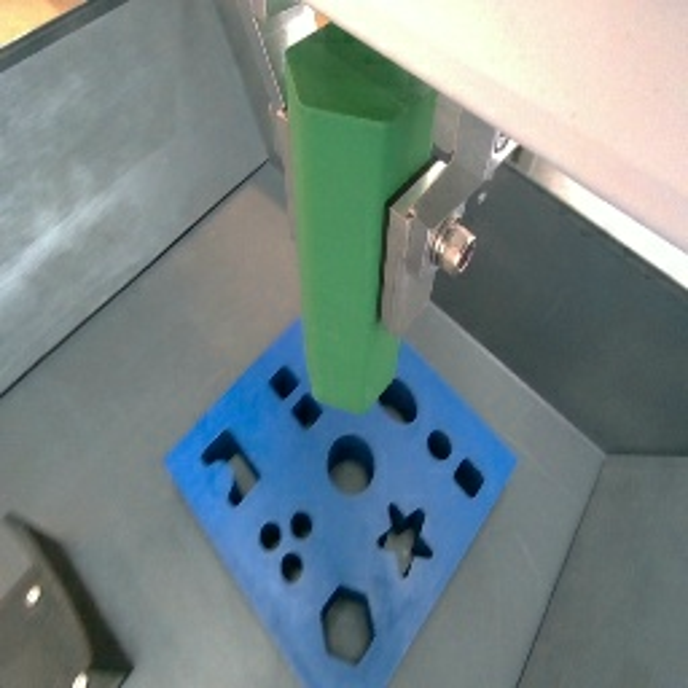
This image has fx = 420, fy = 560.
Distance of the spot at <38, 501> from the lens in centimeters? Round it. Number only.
40

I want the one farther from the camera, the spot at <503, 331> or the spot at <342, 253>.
spot at <503, 331>

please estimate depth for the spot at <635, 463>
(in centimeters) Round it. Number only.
40

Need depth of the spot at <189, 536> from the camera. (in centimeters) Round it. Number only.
39

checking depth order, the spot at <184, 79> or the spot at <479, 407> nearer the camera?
spot at <479, 407>

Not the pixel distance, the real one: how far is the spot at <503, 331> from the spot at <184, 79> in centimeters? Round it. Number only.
45

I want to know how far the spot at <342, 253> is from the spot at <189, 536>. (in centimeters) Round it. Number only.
34

